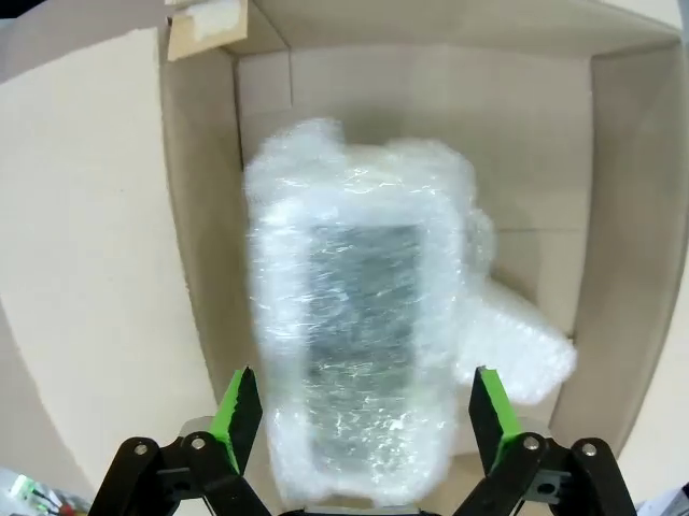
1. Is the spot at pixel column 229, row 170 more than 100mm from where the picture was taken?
Yes
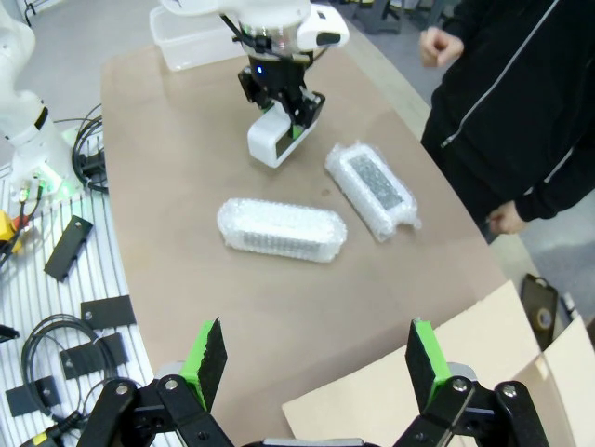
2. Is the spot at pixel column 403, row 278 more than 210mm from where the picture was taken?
Yes
